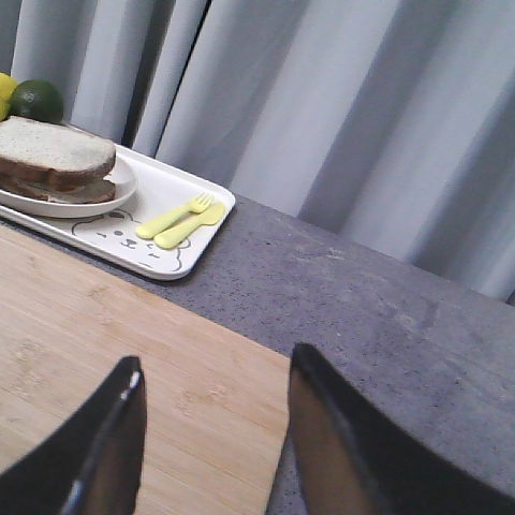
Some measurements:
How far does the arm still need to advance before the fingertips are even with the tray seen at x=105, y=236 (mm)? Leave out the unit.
398
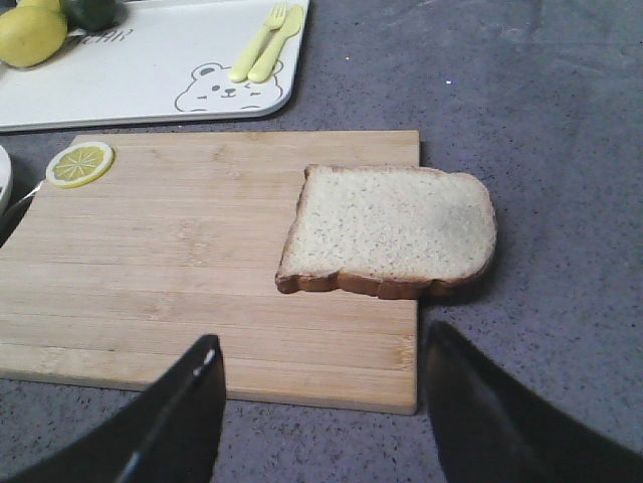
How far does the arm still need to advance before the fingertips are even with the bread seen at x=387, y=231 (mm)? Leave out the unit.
211
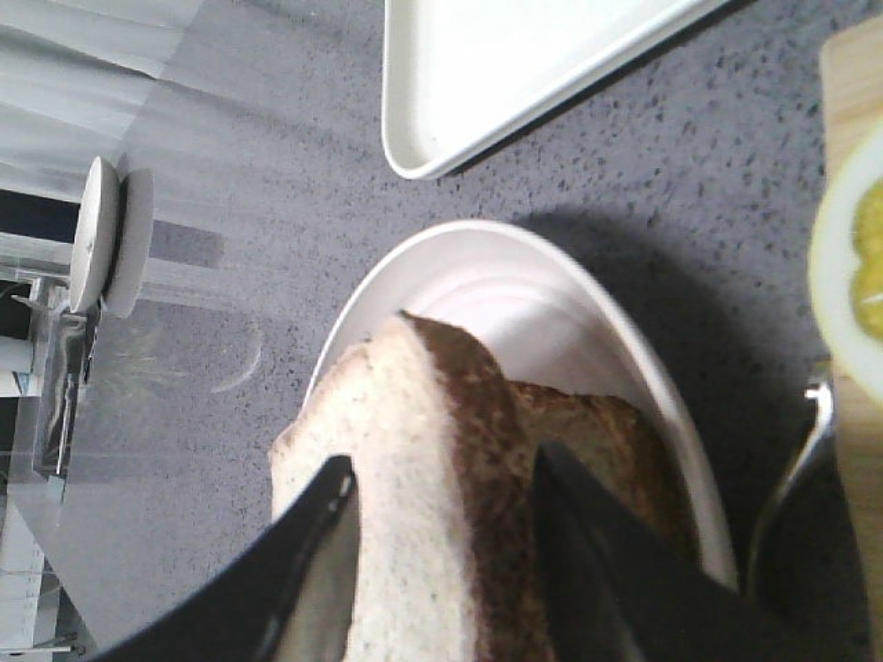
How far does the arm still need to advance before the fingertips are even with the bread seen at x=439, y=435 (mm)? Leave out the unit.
22
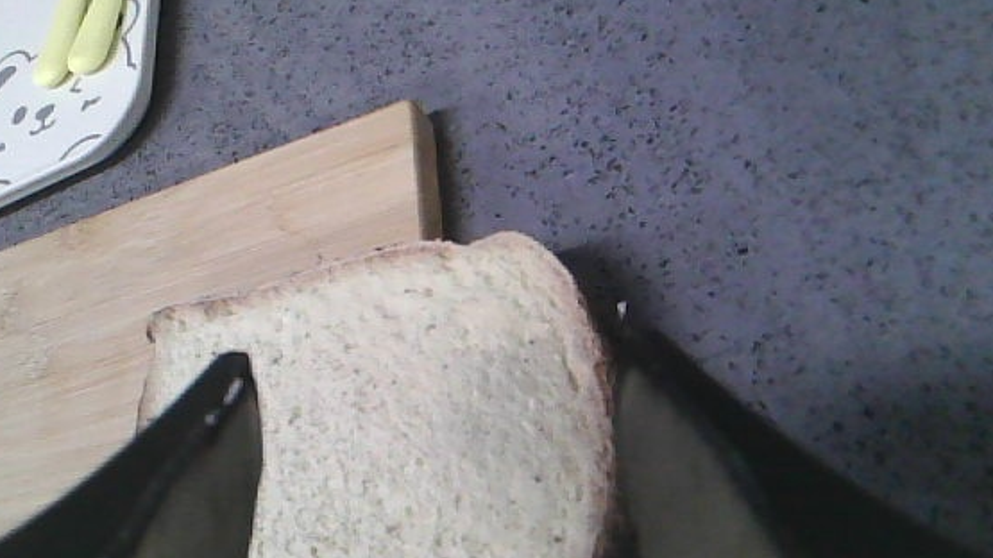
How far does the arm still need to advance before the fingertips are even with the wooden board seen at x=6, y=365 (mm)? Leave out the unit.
173
